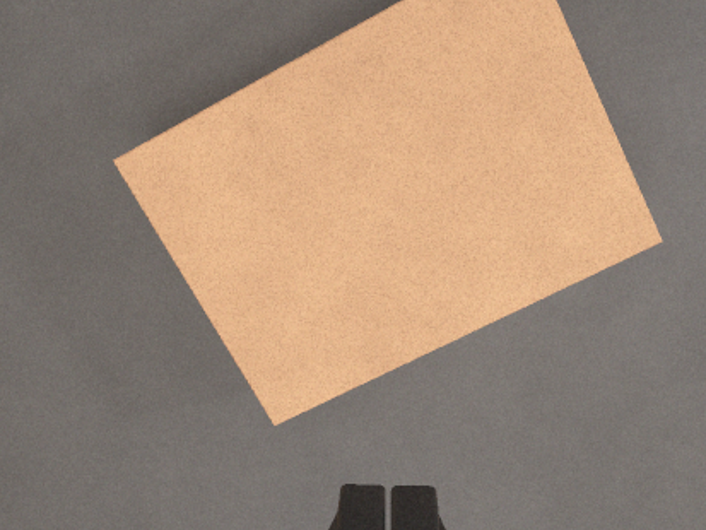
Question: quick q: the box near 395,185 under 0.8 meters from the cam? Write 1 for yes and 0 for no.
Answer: 1

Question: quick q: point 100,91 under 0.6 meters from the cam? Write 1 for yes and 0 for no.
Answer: 1

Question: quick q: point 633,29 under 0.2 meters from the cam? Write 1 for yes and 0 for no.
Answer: 0

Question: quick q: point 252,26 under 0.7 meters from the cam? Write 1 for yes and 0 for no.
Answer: 1

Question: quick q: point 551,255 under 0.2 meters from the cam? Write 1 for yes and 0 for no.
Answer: 0

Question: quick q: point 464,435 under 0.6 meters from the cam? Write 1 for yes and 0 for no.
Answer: 1

